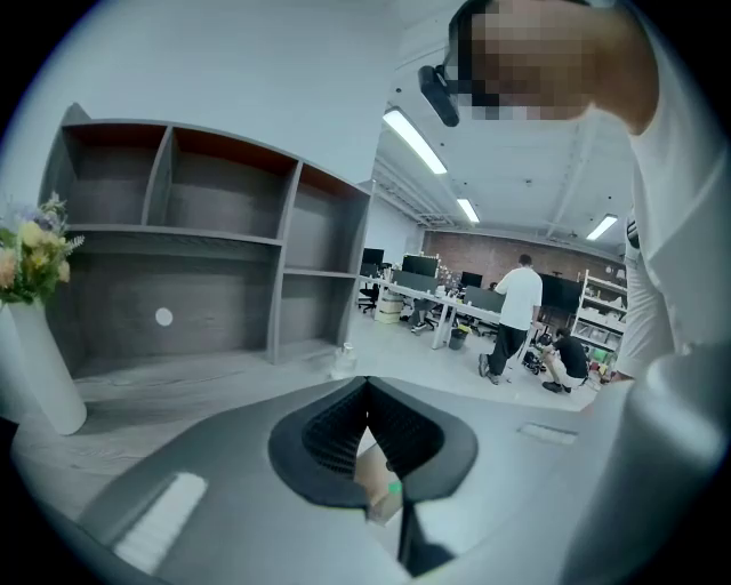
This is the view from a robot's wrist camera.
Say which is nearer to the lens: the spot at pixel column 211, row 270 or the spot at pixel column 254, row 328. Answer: The spot at pixel column 211, row 270
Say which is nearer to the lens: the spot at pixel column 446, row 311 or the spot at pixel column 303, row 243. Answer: The spot at pixel column 303, row 243
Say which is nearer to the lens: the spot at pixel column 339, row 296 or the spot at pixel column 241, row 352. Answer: The spot at pixel column 241, row 352
